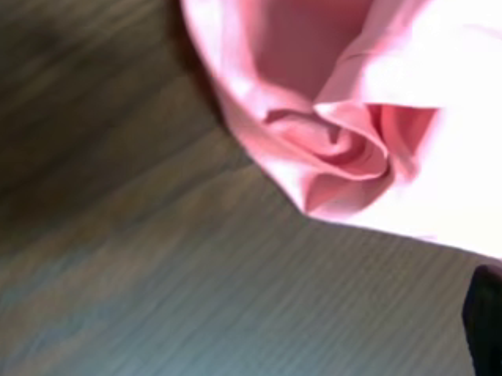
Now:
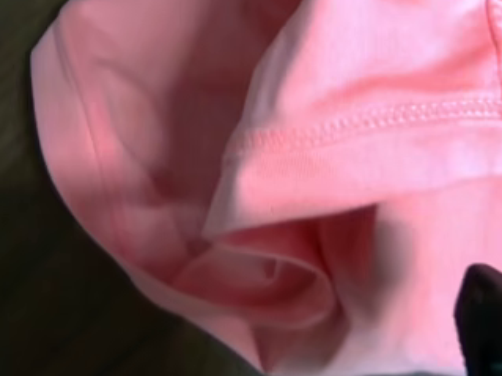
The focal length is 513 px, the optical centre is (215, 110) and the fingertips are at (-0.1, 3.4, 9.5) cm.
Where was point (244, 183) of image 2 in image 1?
[368, 73]
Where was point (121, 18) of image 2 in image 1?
out of view
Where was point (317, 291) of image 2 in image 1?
[366, 158]
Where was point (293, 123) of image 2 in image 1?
[415, 40]
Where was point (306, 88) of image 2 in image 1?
[432, 18]
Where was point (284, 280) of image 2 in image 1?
[341, 146]
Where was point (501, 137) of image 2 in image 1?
out of view
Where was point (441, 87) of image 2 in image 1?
out of view
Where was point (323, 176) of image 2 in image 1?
[419, 81]
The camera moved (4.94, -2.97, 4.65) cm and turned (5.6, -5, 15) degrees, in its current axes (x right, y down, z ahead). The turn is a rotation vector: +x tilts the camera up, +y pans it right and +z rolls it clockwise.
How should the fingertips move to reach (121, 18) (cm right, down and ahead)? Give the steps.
Match in image 1: out of view, so can't triangulate
Estimated depth ≈ 18.1 cm
Right of the camera = (x − centre x) × depth ÷ focal length = (121 − 215) × 18.1 ÷ 513 = -3.3 cm
Down from the camera = (y − centre y) × depth ÷ focal length = (18 − 110) × 18.1 ÷ 513 = -3.2 cm
From the fingertips = (right, down, depth) − fingertips = (-3.3, -3.2, 18.1) − (-0.1, 3.4, 9.5) = (-3.2, -6.6, 8.6) cm
Between the fingers? no
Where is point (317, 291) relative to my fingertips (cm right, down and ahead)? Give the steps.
Match in image 1: (366, 158)
Lens distortion: small
Without the rotation = (366, 158) rotated by (-5.6, 5, -15) degrees = (432, 162)
Shift in y = 162 − 291 = -129 px
Pixels from centre = 162 − 110 = 52 px
Depth = (focal length × move down − pixels from centre × move ahead) ÷ shift = (513 × (-2.97) − 52 × 4.65) ÷ (-129) = (-1523.61 − 241.8) ÷ (-129) = -1765.41 ÷ (-129) = 13.7 cm
Right of the camera = (x − centre x) × depth ÷ focal length = (317 − 215) × 13.7 ÷ 513 = 2.7 cm
Down from the camera = (y − centre y) × depth ÷ focal length = (291 − 110) × 13.7 ÷ 513 = 4.8 cm
From the fingertips = (right, down, depth) − fingertips = (2.7, 4.8, 13.7) − (-0.1, 3.4, 9.5) = (2.8, 1.4, 4.2) cm
Between the fingers? no
